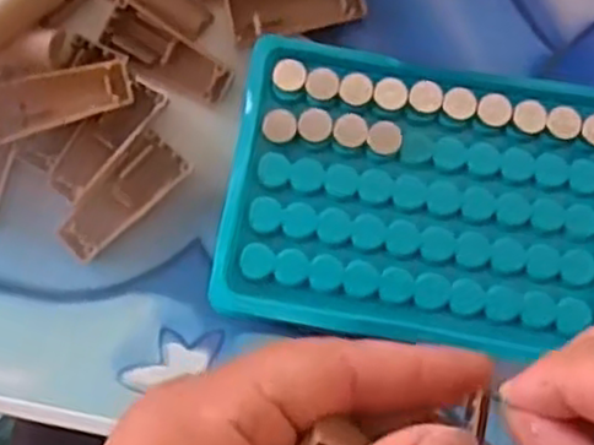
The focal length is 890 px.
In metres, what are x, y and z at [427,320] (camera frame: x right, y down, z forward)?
(0.043, 0.032, 0.294)

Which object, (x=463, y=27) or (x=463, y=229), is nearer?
(x=463, y=229)

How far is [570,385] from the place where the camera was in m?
0.20

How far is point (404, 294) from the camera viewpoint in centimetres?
29.4

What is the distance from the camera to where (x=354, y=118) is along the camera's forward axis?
29.8 cm

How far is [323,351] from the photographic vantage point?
218 mm

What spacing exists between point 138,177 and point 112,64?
1.58 inches

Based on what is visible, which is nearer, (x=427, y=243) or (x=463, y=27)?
(x=427, y=243)

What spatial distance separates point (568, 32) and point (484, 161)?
0.220ft

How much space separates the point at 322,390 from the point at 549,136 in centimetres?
13.7

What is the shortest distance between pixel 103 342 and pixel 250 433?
0.12 meters

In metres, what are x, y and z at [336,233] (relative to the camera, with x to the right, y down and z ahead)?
(0.013, 0.004, 0.298)

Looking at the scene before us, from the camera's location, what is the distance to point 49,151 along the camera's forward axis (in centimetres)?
31.1

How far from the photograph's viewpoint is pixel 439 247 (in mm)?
296

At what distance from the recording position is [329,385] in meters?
0.21

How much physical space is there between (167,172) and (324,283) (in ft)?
0.22

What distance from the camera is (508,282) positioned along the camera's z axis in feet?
0.96

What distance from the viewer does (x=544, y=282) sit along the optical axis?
0.965 ft

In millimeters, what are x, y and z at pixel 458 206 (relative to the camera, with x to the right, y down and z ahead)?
(54, -5, 299)

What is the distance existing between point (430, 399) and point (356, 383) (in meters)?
0.02
